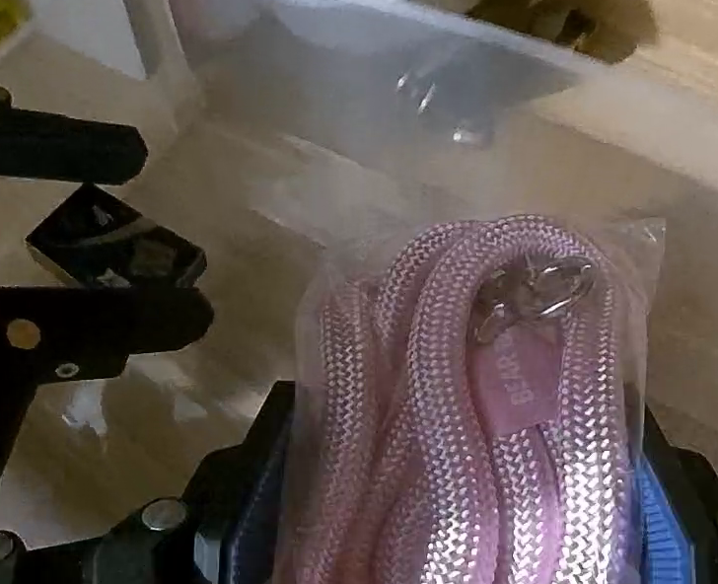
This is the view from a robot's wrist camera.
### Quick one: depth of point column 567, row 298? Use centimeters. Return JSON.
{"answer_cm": 11.6}

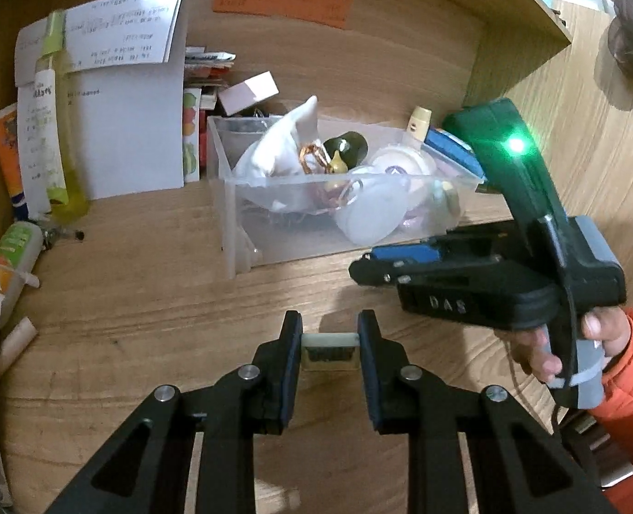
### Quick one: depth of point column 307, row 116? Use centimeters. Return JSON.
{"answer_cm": 20.0}

